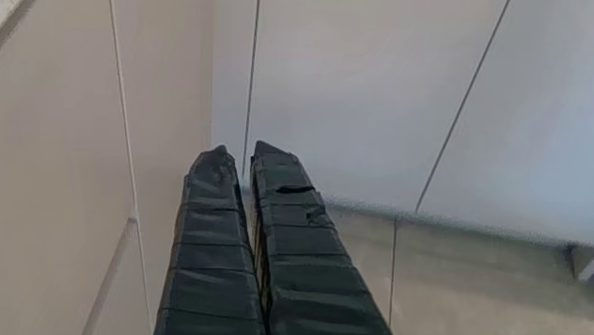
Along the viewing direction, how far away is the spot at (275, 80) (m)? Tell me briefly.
Looking through the camera, the spot at (275, 80) is about 0.965 meters away.
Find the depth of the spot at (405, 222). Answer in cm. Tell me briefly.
In this image, the depth of the spot at (405, 222) is roughly 122.9 centimeters.
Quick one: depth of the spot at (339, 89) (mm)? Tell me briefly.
The spot at (339, 89) sits 967 millimeters from the camera.
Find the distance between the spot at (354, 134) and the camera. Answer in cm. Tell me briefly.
Measured from the camera, the spot at (354, 134) is 102.9 centimeters away.
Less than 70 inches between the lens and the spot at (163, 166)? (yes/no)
Yes
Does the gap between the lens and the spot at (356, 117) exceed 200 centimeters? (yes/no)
No
